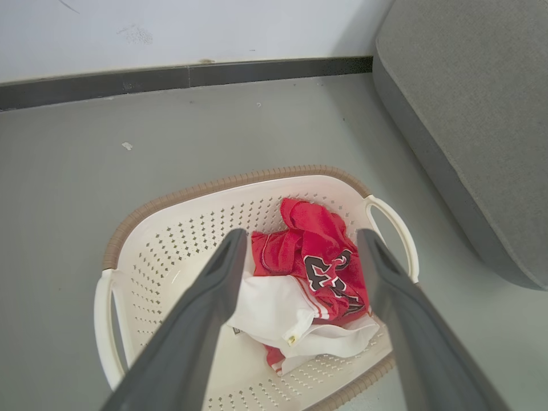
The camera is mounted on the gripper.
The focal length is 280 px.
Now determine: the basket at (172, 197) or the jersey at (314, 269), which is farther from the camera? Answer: jersey
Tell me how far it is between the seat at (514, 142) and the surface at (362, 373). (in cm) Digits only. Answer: 35.2
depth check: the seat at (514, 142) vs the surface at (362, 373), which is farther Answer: seat at (514, 142)
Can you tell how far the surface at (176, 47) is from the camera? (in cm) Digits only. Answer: 46.7
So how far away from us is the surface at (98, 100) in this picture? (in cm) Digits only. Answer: 49.9
